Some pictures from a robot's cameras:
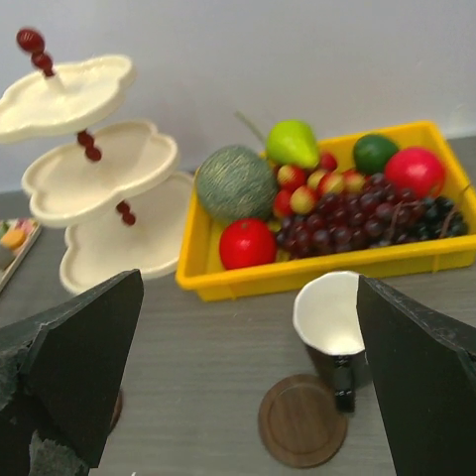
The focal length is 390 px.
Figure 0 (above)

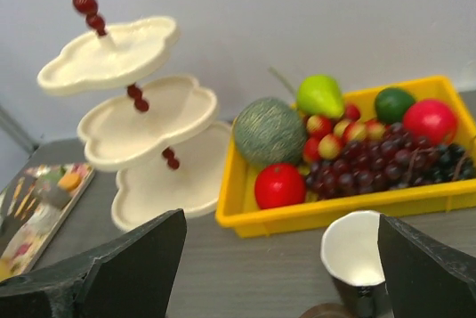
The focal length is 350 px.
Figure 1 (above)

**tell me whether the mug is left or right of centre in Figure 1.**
Right.

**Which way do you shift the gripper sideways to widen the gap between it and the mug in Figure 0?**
Left.

